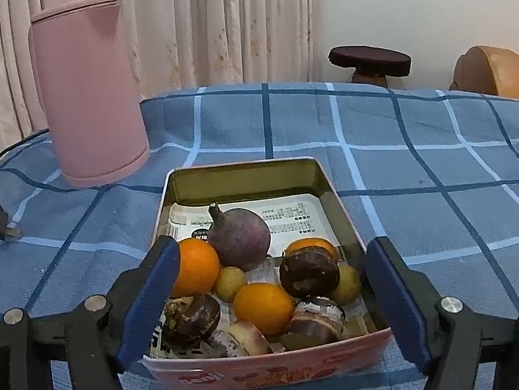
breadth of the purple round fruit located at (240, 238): 48 mm
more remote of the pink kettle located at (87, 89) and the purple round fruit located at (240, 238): the pink kettle
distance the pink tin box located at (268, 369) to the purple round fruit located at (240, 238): 101 mm
